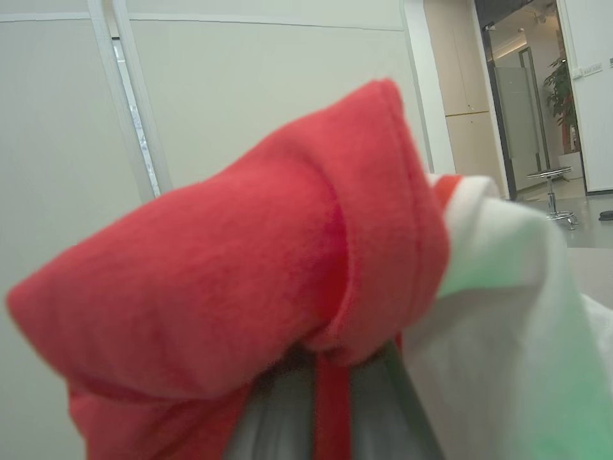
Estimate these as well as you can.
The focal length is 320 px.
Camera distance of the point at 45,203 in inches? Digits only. 29.8
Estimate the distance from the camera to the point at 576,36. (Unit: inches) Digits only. 115.0
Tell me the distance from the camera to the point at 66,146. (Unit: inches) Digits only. 30.5
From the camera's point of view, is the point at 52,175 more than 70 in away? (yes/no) no
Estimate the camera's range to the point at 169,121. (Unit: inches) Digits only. 34.3
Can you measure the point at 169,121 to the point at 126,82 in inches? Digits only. 5.4
